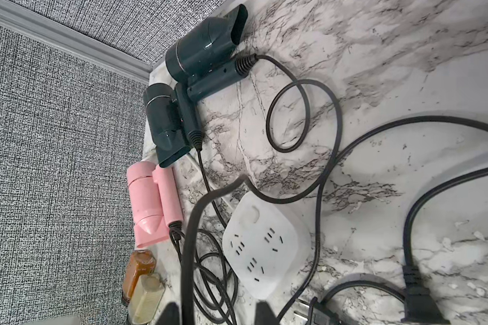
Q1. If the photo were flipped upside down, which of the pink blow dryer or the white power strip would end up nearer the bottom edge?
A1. the pink blow dryer

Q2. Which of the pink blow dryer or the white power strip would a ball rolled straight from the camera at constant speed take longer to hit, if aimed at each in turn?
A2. the pink blow dryer

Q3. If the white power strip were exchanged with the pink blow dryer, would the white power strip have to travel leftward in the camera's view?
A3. yes

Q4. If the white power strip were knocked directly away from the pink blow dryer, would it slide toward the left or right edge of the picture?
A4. right

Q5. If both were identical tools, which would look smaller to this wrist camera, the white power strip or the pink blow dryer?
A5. the pink blow dryer

